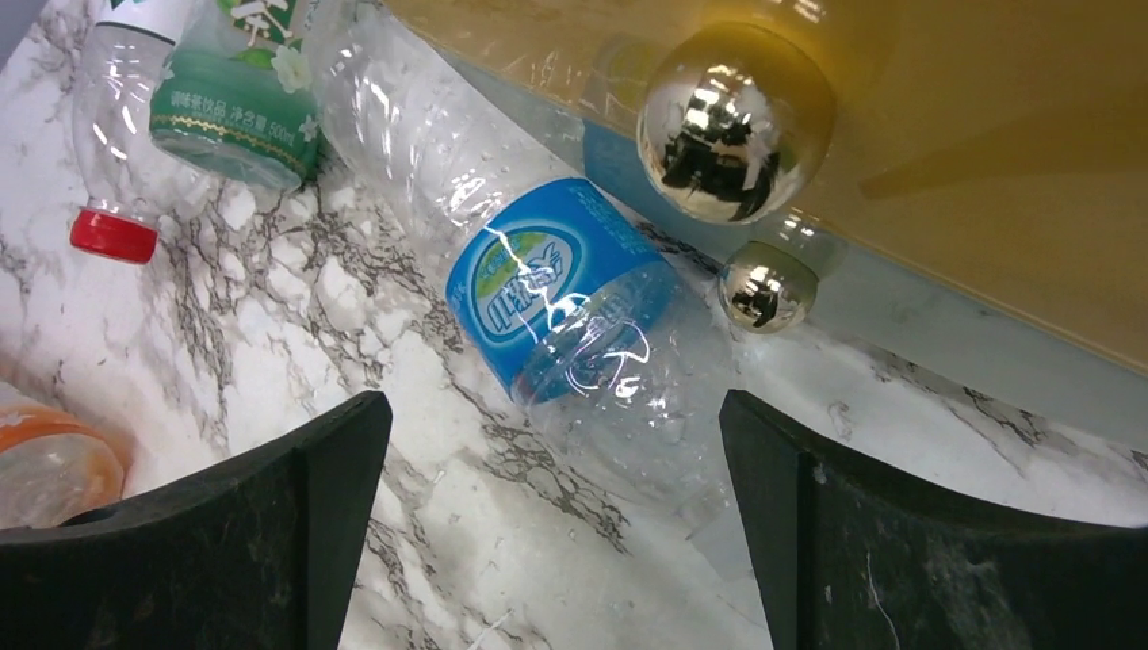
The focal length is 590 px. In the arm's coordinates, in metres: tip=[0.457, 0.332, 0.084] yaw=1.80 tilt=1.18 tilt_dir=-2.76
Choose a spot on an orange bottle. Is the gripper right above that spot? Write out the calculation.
Orange bottle: pixel (61, 463)
Going straight down, the gripper lands at: (578, 410)
Offset right in the picture ≈ -0.255 m
Offset up in the picture ≈ -0.007 m
Picture right, in the arm's axes = (cos(yaw), sin(yaw)) = (cos(1.80), sin(1.80)) = (-0.227, 0.974)
Picture up, in the arm's axes = (-sin(yaw), cos(yaw)) = (-0.974, -0.227)
Move = offset right * picture right + offset up * picture up = -0.255 * (-0.227, 0.974) + (-0.007) * (-0.974, -0.227) = (0.065, -0.247) m
Goal = tip + move = (0.457, 0.332) + (0.065, -0.247) = (0.522, 0.085) m
Distance to move = sqrt(0.065^2 + (-0.247)^2) = 0.255 m
Lined up (within 0.02 m)? 0.255 >= 0.02, so no
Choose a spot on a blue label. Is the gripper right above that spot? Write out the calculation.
Blue label: pixel (559, 244)
Going straight down, the gripper lands at: (578, 410)
Offset right in the picture ≈ 0.001 m
Offset up in the picture ≈ 0.045 m
Picture right, in the arm's axes = (cos(yaw), sin(yaw)) = (cos(1.80), sin(1.80)) = (-0.227, 0.974)
Picture up, in the arm's axes = (-sin(yaw), cos(yaw)) = (-0.974, -0.227)
Move = offset right * picture right + offset up * picture up = 0.001 * (-0.227, 0.974) + 0.045 * (-0.974, -0.227) = (-0.044, -0.009) m
Goal = tip + move = (0.457, 0.332) + (-0.044, -0.009) = (0.413, 0.323) m
Distance to move = sqrt((-0.044)^2 + (-0.009)^2) = 0.045 m
Lined up (within 0.02 m)? 0.045 >= 0.02, so no
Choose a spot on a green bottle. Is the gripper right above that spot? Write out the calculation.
Green bottle: pixel (233, 102)
Going straight down, the gripper lands at: (578, 410)
Offset right in the picture ≈ -0.143 m
Offset up in the picture ≈ 0.132 m
Picture right, in the arm's axes = (cos(yaw), sin(yaw)) = (cos(1.80), sin(1.80)) = (-0.227, 0.974)
Picture up, in the arm's axes = (-sin(yaw), cos(yaw)) = (-0.974, -0.227)
Move = offset right * picture right + offset up * picture up = -0.143 * (-0.227, 0.974) + 0.132 * (-0.974, -0.227) = (-0.096, -0.169) m
Goal = tip + move = (0.457, 0.332) + (-0.096, -0.169) = (0.361, 0.163) m
Distance to move = sqrt((-0.096)^2 + (-0.169)^2) = 0.194 m
Lined up (within 0.02 m)? 0.194 >= 0.02, so no
